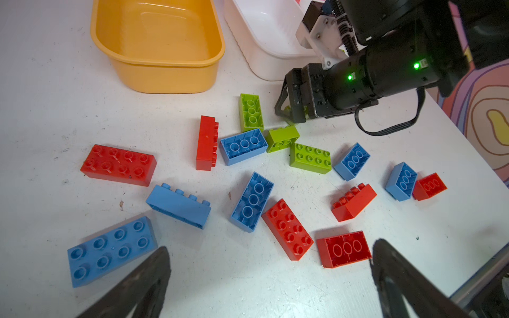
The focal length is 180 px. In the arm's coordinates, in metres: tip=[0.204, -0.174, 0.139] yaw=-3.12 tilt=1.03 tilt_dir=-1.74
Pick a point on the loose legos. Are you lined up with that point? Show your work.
Loose legos: pixel (252, 202)
Where the gripper would land if lowered vertically: (220, 264)
Gap right in the image ~ 0.033 m
Gap up in the image ~ 0.066 m
Image right, in the arm's axes = (cos(yaw), sin(yaw)) = (cos(-3.12), sin(-3.12)) = (-1.000, -0.022)
Image up, in the arm's axes = (-sin(yaw), cos(yaw)) = (0.022, -1.000)
Move = gap right * image right + gap up * image up = 0.033 * (-1.000, -0.022) + 0.066 * (0.022, -1.000) = (-0.032, -0.067) m
Target = tip + move = (0.204, -0.174) + (-0.032, -0.067) = (0.172, -0.241) m
Distance to move = sqrt((-0.032)**2 + (-0.067)**2) = 0.074 m
Lined up (within 0.02 m)? 0.074 >= 0.02, so no
